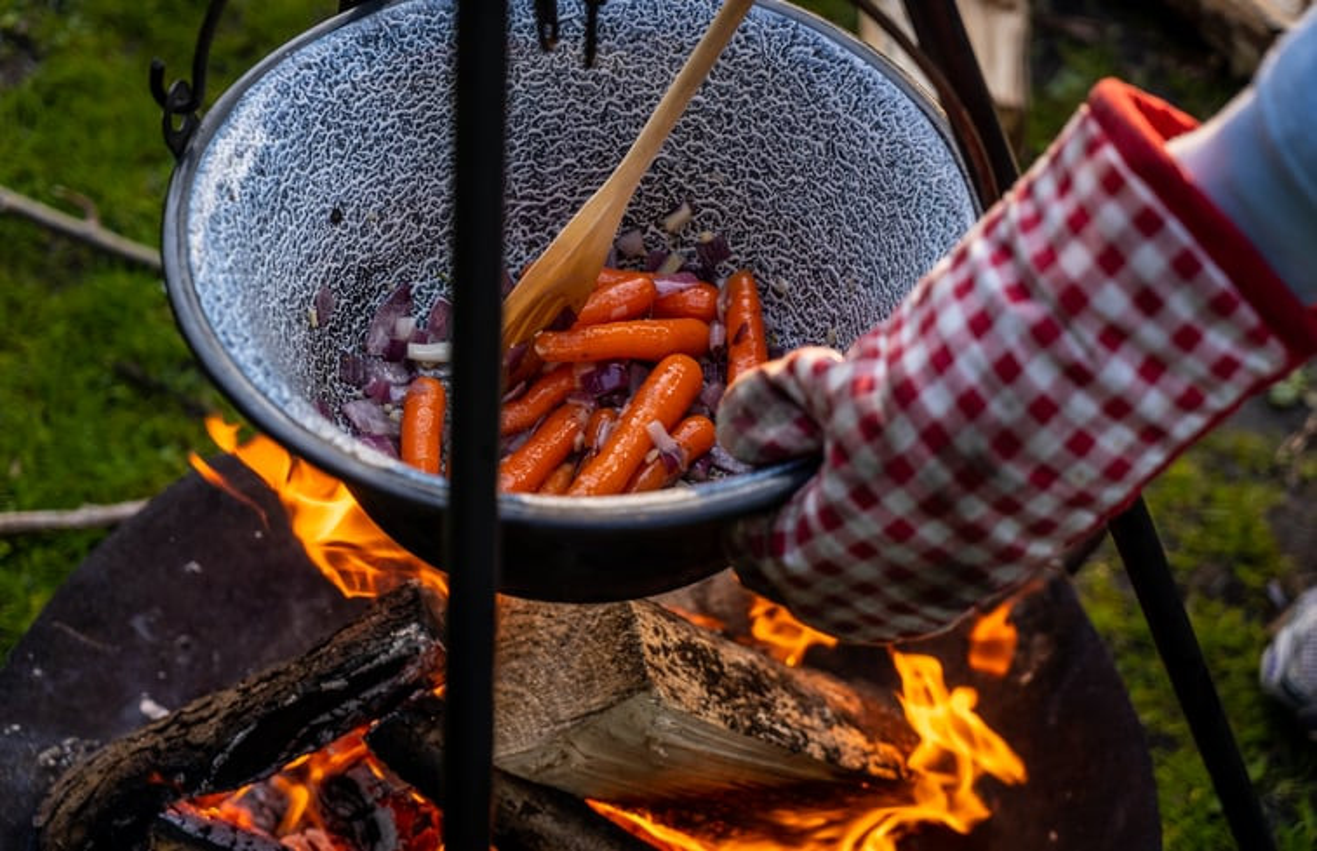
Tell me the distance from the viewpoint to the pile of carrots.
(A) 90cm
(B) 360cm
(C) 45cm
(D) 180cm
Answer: A
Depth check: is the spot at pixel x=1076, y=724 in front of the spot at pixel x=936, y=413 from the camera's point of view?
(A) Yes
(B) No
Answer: B
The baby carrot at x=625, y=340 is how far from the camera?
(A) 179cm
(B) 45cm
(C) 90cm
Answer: C
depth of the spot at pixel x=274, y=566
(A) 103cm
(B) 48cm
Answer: A
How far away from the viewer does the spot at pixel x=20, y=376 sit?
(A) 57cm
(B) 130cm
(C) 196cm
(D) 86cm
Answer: B
